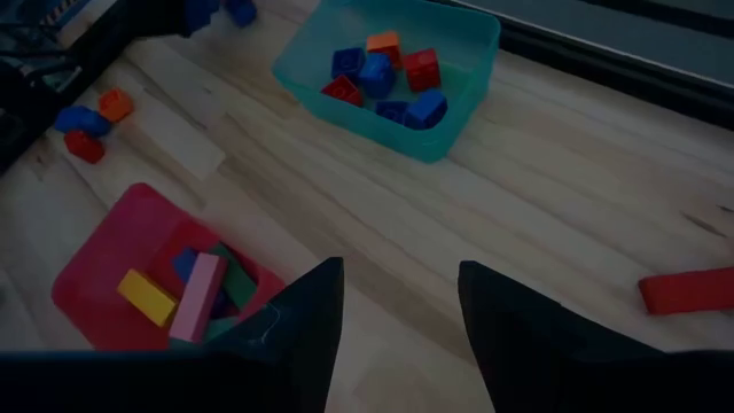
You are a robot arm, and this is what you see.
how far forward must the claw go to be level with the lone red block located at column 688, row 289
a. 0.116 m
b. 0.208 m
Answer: a
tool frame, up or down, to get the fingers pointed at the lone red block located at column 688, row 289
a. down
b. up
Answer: a
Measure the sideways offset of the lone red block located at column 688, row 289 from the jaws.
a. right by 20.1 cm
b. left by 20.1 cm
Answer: a
